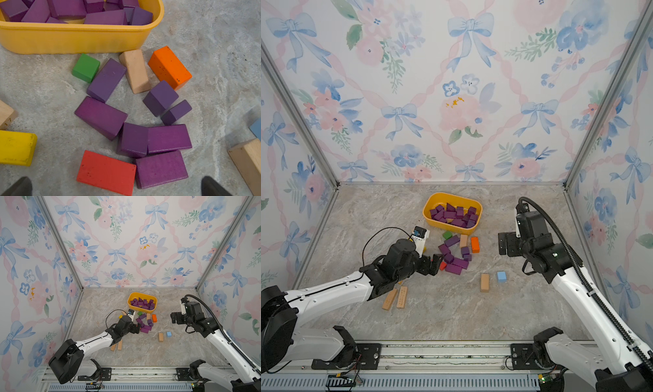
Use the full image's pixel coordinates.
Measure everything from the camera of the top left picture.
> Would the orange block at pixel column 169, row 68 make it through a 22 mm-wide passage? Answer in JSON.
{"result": false}
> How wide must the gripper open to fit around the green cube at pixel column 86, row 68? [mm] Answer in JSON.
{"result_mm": 30}
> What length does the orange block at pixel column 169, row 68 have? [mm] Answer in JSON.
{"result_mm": 62}
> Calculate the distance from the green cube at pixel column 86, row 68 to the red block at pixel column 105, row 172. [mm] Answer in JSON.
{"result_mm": 125}
